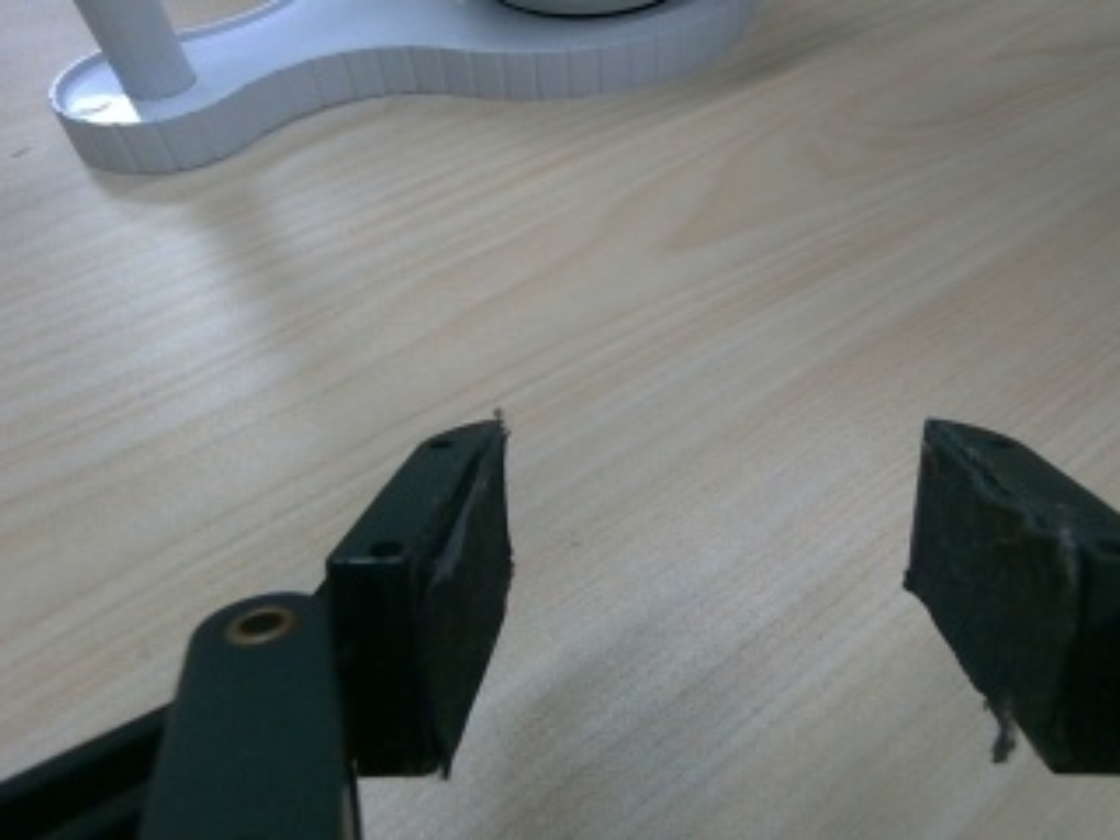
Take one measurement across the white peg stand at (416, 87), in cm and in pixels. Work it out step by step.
Physical span ≈ 17.5 cm
Edge pixels: (54, 87), (638, 87)
Span in the image = 638 − 54 = 584 px
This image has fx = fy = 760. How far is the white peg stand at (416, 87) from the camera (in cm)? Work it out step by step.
Distance = focal length × physical span ÷ span in the image = 760 × 17.5 ÷ 584 = 22.8 cm
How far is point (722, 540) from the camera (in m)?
0.144
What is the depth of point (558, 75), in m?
0.242
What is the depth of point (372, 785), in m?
0.111
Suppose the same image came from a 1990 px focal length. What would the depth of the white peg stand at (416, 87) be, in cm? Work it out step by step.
Distance = focal length × physical span ÷ span in the image = 1990 × 17.5 ÷ 584 = 59.6 cm
